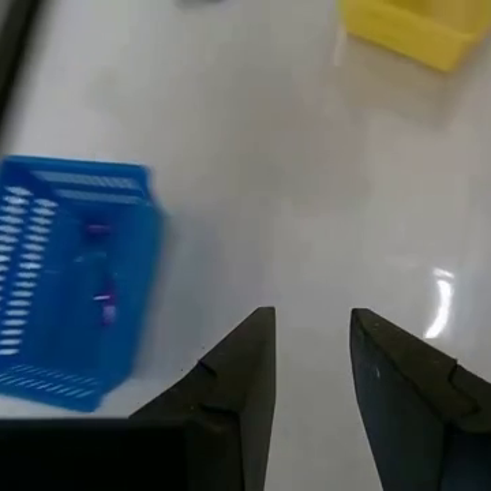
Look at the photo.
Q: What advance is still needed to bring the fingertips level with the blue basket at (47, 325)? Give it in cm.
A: Roughly 18.9 cm.
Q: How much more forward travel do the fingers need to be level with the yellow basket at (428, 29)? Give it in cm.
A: Roughly 21.2 cm.
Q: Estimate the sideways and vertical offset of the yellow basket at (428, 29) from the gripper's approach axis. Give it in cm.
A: Right 8.7 cm; up 9.2 cm.
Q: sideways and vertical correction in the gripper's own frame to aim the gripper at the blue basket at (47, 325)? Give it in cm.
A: Left 17.9 cm; down 10.8 cm.
